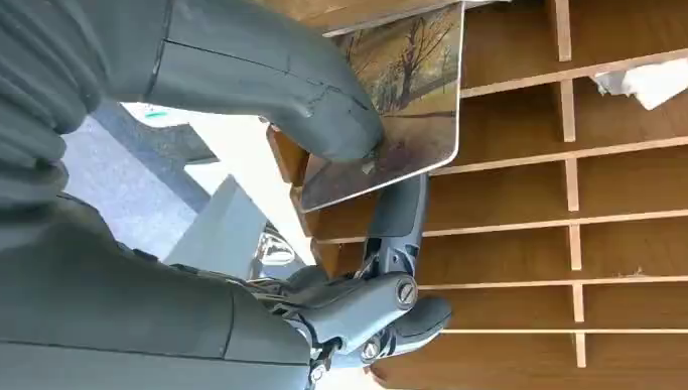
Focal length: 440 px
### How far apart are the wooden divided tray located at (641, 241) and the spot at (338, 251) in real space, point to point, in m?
About 0.118 m

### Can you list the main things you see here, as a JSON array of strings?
["grey robotic gripper", "flat rectangular panel with a picture of trees", "wooden unit with compartments", "crumpled white item"]

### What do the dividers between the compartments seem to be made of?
Wood

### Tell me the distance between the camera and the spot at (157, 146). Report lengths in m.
About 1.539 m

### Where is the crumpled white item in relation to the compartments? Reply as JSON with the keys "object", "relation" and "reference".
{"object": "crumpled white item", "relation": "in", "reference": "one of the compartments"}

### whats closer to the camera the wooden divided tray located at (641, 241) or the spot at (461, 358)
The wooden divided tray located at (641, 241)

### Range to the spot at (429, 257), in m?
About 0.180 m

